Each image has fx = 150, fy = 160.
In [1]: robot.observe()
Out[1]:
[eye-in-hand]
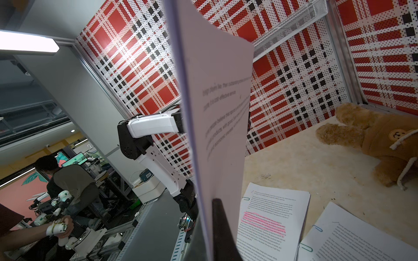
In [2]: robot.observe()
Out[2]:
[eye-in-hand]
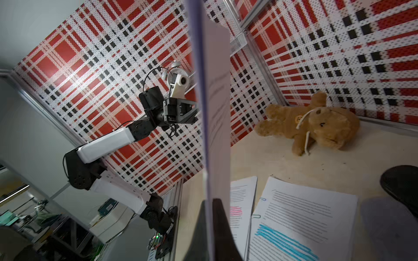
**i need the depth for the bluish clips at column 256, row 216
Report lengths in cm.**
Approximately 41.8 cm.

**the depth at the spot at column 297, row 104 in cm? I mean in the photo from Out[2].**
Approximately 78.6 cm.

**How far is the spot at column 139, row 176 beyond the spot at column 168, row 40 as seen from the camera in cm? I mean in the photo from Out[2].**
Approximately 15.6 cm.

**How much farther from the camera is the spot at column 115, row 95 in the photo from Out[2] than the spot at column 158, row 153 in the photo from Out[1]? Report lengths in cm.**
22.1 cm.

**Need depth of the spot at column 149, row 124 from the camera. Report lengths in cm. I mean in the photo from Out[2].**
Approximately 47.8 cm.

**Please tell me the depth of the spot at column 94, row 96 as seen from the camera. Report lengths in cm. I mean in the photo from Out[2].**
Approximately 75.4 cm.

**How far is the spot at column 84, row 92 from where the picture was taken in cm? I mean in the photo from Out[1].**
Approximately 85.8 cm.

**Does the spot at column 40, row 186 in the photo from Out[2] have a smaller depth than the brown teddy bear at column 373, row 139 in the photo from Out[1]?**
No.

